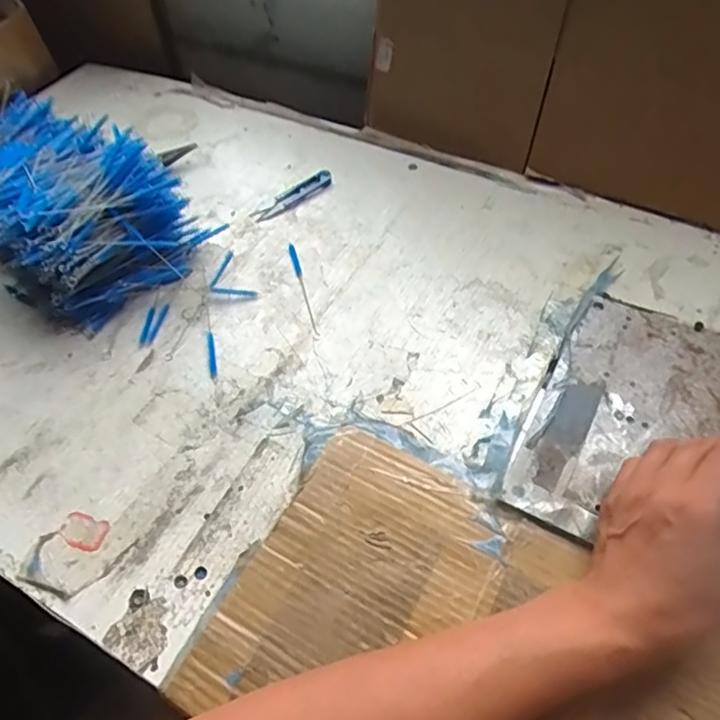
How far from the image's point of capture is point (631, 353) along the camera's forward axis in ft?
1.607

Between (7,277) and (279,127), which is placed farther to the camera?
(279,127)

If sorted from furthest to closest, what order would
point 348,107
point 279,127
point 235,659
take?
point 348,107, point 279,127, point 235,659

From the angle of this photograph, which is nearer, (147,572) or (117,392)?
(147,572)

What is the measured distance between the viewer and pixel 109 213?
52.7 cm

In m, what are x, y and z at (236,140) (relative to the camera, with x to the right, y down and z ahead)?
(-0.158, -0.281, 0.738)

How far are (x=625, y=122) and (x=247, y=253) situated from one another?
1.514ft

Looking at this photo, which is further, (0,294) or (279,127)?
(279,127)

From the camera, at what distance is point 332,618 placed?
0.384 metres

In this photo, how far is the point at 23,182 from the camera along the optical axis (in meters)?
0.543

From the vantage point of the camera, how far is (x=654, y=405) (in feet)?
1.502

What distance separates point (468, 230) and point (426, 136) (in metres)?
0.220

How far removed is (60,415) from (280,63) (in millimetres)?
780

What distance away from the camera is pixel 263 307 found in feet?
1.829

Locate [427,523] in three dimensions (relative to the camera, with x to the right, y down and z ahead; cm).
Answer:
(4.9, 11.8, 41.6)

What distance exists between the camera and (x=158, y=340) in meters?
0.535

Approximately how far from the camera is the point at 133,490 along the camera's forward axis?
17.50 inches

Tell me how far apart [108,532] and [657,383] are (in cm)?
44.5

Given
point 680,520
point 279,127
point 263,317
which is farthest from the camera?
point 279,127

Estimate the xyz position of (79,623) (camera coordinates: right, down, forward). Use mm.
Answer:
(-191, 180, 393)

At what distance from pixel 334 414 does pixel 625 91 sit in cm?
50.3

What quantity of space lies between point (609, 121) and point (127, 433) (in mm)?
615

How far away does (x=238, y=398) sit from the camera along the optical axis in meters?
0.494
